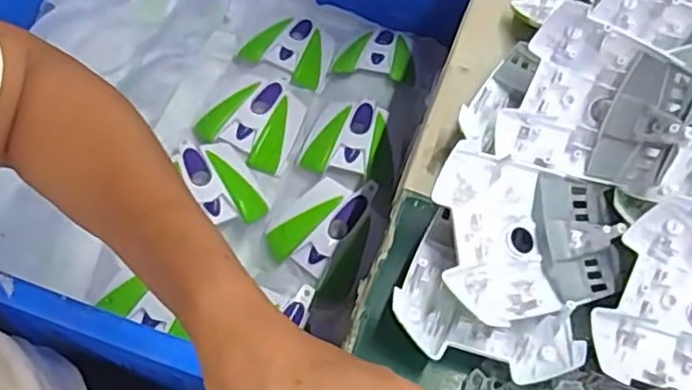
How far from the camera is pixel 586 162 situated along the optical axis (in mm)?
410

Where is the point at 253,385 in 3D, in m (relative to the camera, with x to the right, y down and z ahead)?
(-0.032, 0.067, 0.231)

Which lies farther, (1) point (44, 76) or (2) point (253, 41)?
(2) point (253, 41)

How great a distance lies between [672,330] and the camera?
1.208ft

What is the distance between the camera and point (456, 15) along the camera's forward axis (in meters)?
0.728

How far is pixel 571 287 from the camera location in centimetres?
38.3

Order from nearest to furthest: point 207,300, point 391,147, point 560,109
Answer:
point 207,300
point 560,109
point 391,147

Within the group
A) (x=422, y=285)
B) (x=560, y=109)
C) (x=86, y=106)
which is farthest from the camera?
(x=560, y=109)

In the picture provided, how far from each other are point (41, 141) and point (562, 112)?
30.5 centimetres

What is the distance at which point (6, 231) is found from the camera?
57.1cm

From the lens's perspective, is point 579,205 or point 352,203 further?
point 352,203

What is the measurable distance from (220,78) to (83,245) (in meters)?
0.226

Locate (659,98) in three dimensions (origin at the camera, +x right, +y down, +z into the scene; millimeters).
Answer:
(183, -56, 394)

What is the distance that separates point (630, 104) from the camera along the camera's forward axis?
0.404 m

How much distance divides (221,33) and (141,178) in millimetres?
448

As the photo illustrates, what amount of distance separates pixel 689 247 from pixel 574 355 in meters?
0.091

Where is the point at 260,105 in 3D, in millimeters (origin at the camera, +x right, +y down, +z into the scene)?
(-84, -87, 648)

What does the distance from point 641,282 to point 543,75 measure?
0.138 metres

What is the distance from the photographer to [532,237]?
390 mm

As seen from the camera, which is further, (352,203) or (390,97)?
(390,97)

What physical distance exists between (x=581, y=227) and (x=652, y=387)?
97 millimetres

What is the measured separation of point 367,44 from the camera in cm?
72.7

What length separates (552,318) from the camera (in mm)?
370
